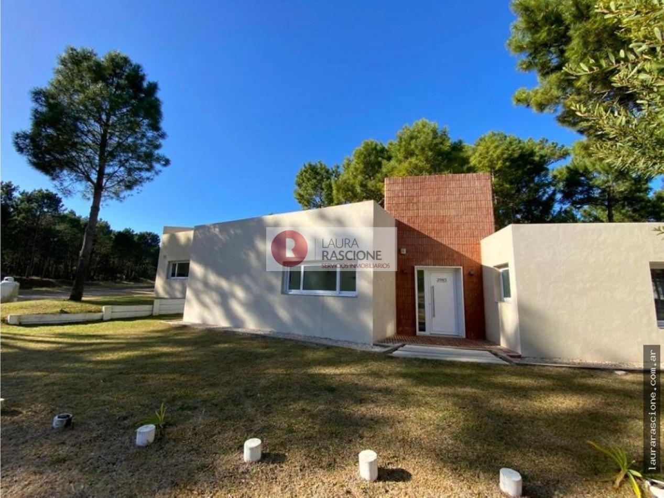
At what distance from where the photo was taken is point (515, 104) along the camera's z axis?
866 cm

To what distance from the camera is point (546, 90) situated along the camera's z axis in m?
7.65

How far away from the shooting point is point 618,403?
4.22 m

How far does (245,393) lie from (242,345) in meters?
3.20

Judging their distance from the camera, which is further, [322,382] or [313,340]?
[313,340]

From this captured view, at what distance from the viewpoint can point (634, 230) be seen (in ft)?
22.7

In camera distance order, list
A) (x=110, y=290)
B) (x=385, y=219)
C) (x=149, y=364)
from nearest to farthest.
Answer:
(x=149, y=364) → (x=385, y=219) → (x=110, y=290)

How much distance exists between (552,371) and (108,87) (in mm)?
22324

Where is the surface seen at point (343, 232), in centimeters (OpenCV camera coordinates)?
(34, -49, 815)

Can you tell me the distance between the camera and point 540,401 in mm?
4227

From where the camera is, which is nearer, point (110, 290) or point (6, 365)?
point (6, 365)

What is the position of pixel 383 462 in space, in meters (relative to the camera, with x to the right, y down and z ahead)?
(0.51, 2.10, 2.71)

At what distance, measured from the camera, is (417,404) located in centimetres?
399

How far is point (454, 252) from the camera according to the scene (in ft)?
32.9

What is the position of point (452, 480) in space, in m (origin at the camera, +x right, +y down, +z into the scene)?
(1.08, 2.09, 2.47)

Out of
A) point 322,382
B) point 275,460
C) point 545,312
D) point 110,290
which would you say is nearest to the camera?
point 275,460

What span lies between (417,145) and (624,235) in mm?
10523

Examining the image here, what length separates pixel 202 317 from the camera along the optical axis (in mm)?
10898

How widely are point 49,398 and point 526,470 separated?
6217 millimetres

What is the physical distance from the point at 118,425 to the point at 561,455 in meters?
5.00

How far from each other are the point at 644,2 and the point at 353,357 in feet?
20.8

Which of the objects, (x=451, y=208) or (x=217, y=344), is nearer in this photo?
(x=217, y=344)

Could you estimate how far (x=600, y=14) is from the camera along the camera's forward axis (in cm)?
631
